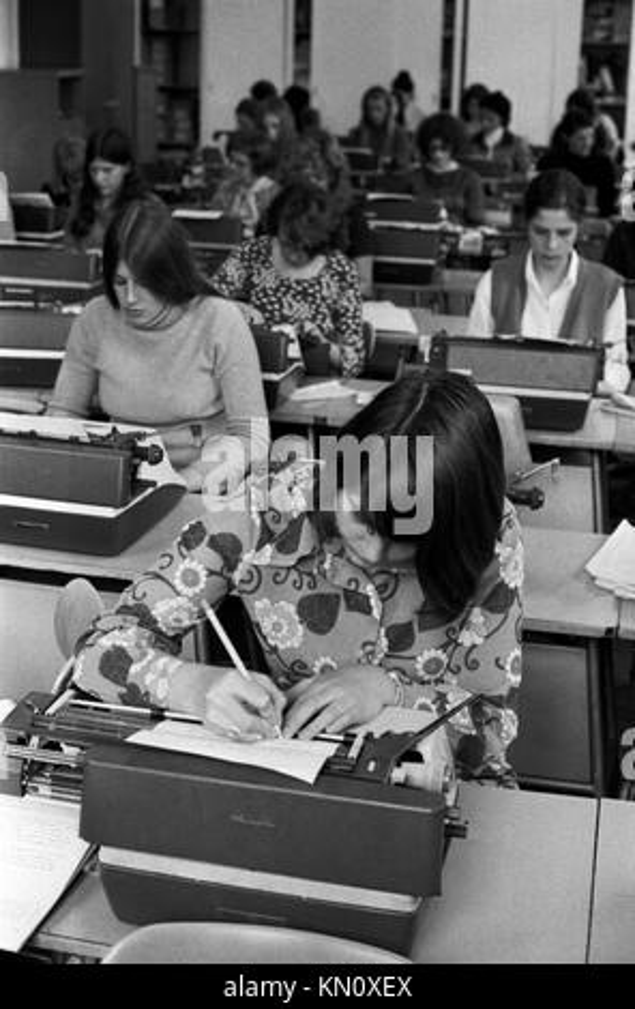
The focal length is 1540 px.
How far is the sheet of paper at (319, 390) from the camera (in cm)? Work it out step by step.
Opposite edges: (290, 398), (356, 390)
Physical size ≈ 15.8 cm
Size in the image = √((356 − 290)² + (398 − 390)²) = 66 px
Distance from the camera = focal length × physical size ÷ size in the image = 1540 × 15.8 ÷ 66 = 368.7 cm
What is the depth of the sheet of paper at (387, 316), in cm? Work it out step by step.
Opposite edges: (363, 315), (415, 320)
Physical size ≈ 15.4 cm
Size in the image = √((415 − 363)² + (320 − 315)²) = 52 px
Distance from the camera = focal length × physical size ÷ size in the image = 1540 × 15.4 ÷ 52 = 456.1 cm
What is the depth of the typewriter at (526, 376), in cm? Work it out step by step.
Opposite edges: (428, 362), (599, 377)
Physical size ≈ 36.1 cm
Size in the image = √((599 − 428)² + (377 − 362)²) = 172 px
Distance from the camera = focal length × physical size ÷ size in the image = 1540 × 36.1 ÷ 172 = 323.2 cm
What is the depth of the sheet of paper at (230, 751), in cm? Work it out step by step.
Opposite edges: (129, 737), (326, 763)
Physical size ≈ 18.1 cm
Size in the image = √((326 − 129)² + (763 − 737)²) = 199 px
Distance from the camera = focal length × physical size ÷ size in the image = 1540 × 18.1 ÷ 199 = 140.1 cm
